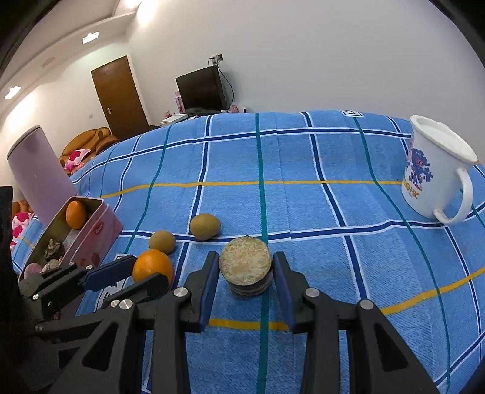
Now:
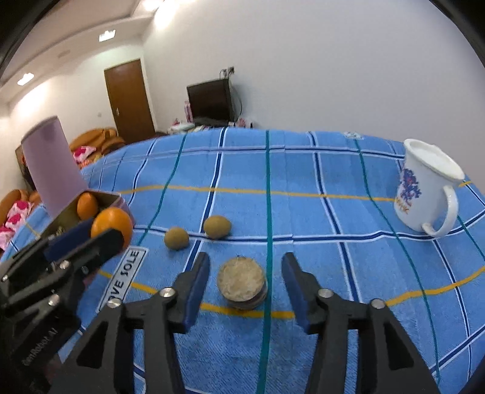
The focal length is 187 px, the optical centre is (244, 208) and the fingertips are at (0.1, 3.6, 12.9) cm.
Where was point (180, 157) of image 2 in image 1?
[166, 152]
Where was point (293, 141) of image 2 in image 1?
[286, 123]
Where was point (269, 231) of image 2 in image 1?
[264, 228]
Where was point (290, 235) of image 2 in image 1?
[287, 231]
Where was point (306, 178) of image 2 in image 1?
[303, 163]
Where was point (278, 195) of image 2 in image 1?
[273, 186]
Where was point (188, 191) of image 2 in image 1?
[174, 188]
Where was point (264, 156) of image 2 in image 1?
[255, 142]
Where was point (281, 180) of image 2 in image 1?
[275, 168]
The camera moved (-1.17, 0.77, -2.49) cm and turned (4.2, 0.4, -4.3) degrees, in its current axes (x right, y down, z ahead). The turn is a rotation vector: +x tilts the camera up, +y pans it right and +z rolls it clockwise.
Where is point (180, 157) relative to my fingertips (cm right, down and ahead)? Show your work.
Same point in image 1: (166, 152)
Lens distortion: too large to triangulate
Depth by eye ≈ 30.5 cm
Right of the camera ≈ -11.2 cm
Down from the camera ≈ -8.9 cm
Offset = (right, down, depth) - fingertips = (-11.2, -8.9, 30.5) - (0.1, 3.6, 12.9) = (-11.3, -12.5, 17.6) cm
If I closed now, would that point be between the fingertips? no
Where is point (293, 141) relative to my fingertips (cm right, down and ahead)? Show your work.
Same point in image 1: (286, 123)
Lens distortion: small
With the camera's turn undone = (286, 123) rotated by (-4.2, -0.4, 4.3) degrees = (289, 142)
Shift in x = 289 - 293 = -4 px, too small to triangulate
Depth by eye ≈ 27.5 cm
Right of the camera ≈ 7.7 cm
Down from the camera ≈ -10.7 cm
Offset = (right, down, depth) - fingertips = (7.7, -10.7, 27.5) - (0.1, 3.6, 12.9) = (7.6, -14.3, 14.6) cm
If I closed now, would that point be between the fingertips? no
